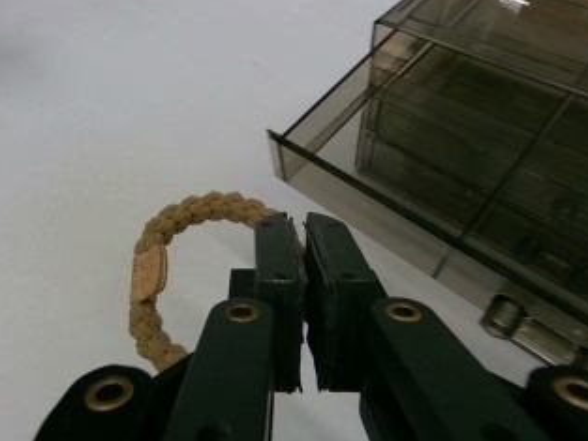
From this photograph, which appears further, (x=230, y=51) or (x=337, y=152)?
(x=230, y=51)

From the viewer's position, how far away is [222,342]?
6.3cm

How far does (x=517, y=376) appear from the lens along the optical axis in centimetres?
19.8

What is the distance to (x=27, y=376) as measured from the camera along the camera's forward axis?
202mm

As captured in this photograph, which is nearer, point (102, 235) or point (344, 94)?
point (344, 94)

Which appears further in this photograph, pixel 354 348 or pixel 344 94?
pixel 344 94

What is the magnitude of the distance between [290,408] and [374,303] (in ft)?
0.454

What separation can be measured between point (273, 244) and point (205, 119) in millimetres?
234

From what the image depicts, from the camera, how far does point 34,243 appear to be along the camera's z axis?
0.248m

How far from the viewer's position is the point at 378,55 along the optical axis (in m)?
0.184

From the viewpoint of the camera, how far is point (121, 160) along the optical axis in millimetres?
284

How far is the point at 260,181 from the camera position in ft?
0.878

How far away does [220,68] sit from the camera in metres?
0.335

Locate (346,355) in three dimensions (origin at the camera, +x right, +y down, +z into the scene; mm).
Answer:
(10, 26, 81)

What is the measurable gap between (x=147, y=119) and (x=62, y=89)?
0.095 meters

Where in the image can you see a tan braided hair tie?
[173,241]

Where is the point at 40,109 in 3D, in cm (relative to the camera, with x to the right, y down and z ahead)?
(-21.0, -9.2, 31.9)

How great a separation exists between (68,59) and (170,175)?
0.614 ft

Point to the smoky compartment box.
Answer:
[511, 136]
